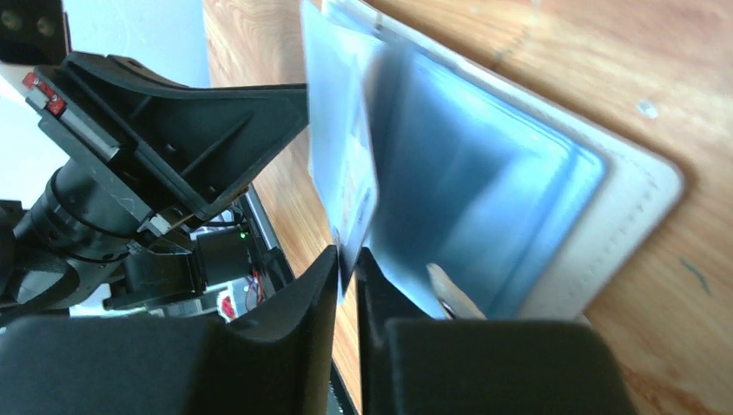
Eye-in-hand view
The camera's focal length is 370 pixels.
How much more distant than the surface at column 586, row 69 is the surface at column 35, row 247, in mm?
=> 123 mm
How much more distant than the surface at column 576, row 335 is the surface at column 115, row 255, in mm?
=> 186 mm
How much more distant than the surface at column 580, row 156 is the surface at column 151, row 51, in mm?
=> 454 mm
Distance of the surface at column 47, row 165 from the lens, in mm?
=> 566 mm
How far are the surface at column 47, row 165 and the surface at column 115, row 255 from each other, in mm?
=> 497 mm
